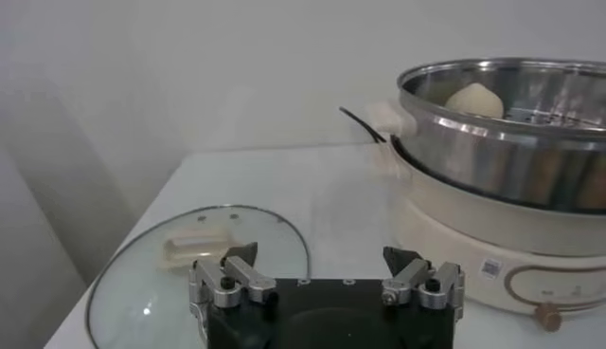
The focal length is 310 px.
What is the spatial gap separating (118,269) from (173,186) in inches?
8.75

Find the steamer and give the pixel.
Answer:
(502,114)

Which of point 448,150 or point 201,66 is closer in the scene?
point 448,150

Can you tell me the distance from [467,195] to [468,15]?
0.48 meters

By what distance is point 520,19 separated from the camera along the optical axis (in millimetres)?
597

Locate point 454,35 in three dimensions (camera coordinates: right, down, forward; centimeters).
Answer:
(29.8, -27.8, 61.4)

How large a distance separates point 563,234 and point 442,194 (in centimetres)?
9.9

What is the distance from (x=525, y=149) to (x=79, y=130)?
848mm

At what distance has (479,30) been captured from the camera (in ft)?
1.99

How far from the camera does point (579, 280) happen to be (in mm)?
280

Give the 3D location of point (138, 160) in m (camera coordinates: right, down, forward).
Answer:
(-0.406, -0.037, 0.758)

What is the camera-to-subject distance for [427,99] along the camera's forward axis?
1.429ft

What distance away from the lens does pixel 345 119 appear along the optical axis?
70.9 cm

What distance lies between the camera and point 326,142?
735 millimetres

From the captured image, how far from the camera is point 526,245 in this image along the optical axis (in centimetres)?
27.7

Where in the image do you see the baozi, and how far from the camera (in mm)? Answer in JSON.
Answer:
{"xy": [480, 100], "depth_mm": 405}

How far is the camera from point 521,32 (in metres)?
0.61

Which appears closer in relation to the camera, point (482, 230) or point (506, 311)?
point (482, 230)

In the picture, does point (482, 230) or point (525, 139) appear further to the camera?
point (482, 230)
